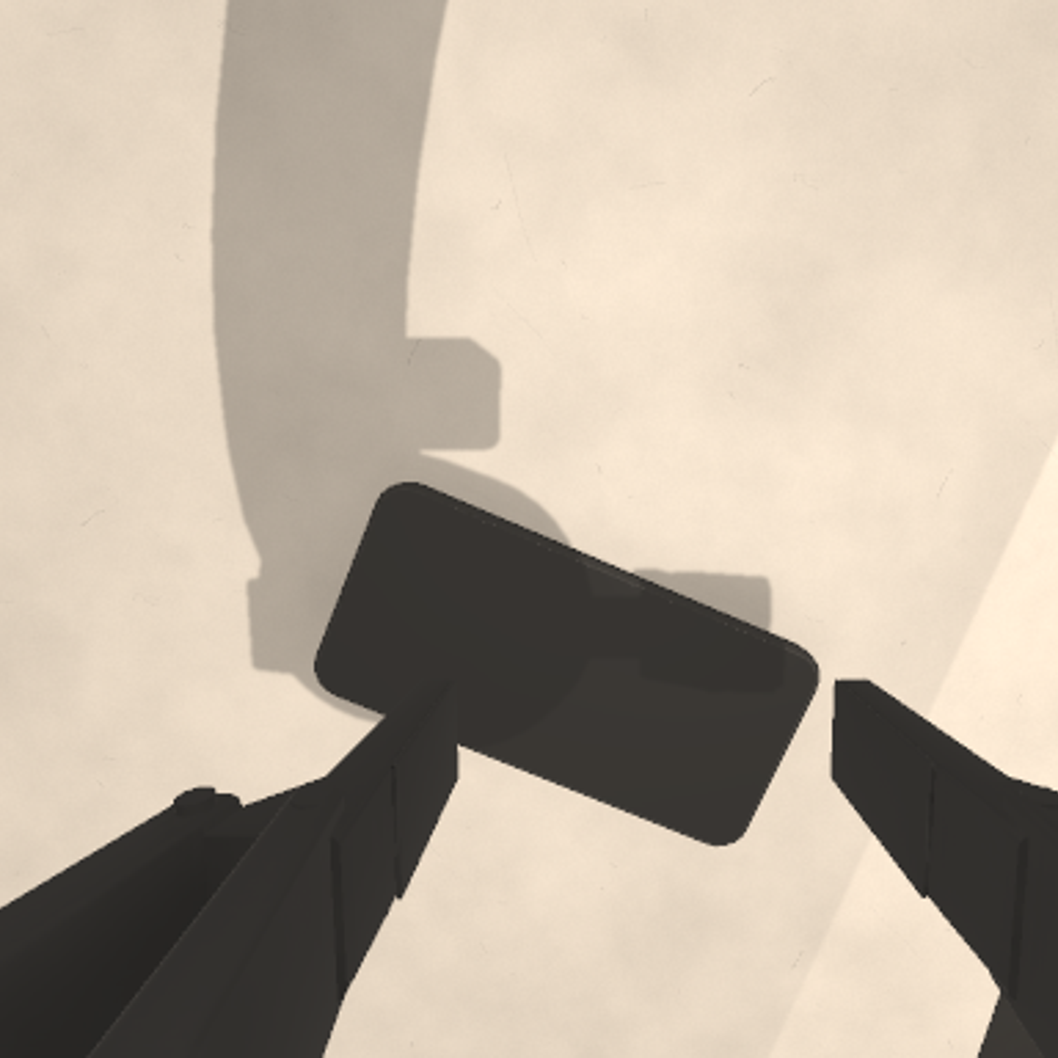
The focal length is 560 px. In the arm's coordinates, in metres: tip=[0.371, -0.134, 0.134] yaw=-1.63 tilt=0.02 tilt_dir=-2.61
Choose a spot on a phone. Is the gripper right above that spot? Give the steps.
Phone: pixel (566, 665)
Going straight down, the gripper lands at: (632, 664)
Offset right in the image ≈ -0.020 m
Offset up in the image ≈ 0.000 m
Image right, in the arm's axes = (cos(yaw), sin(yaw)) = (cos(-1.63), sin(-1.63)) = (-0.059, -0.998)
Image up, in the arm's axes = (-sin(yaw), cos(yaw)) = (0.998, -0.059)
Move = offset right × image right + offset up × image up = -0.020 × (-0.059, -0.998) + 0.000 × (0.998, -0.059) = (0.001, 0.020) m
New position = tip + move = (0.371, -0.134) + (0.001, 0.020) = (0.372, -0.114) m
Length of the move = √(0.001² + 0.020²) = 0.02002 m
Lined up (within 0.02 m)? 0.02002 ≥ 0.02, so no
